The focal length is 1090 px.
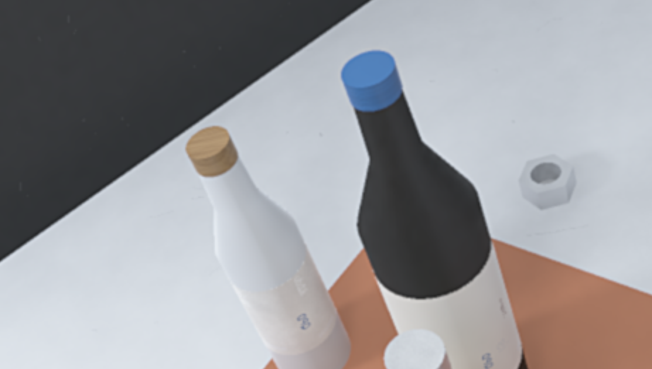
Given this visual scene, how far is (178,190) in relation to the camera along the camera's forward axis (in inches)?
40.83

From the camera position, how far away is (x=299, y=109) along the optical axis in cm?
106.9

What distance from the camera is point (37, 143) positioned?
108.3 centimetres

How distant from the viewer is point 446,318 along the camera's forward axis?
2.203 feet

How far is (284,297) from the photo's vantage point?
2.489 feet

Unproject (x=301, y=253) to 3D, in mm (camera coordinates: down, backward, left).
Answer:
(48, -757, 17)

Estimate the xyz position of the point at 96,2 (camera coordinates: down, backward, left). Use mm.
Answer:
(-177, -1051, 222)

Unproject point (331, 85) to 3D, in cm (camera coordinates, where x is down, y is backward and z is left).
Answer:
(-9.8, -108.0, -0.5)

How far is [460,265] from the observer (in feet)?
2.116

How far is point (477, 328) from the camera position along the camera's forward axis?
2.248 ft

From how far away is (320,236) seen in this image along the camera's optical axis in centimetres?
93.9

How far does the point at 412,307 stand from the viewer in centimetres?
66.9
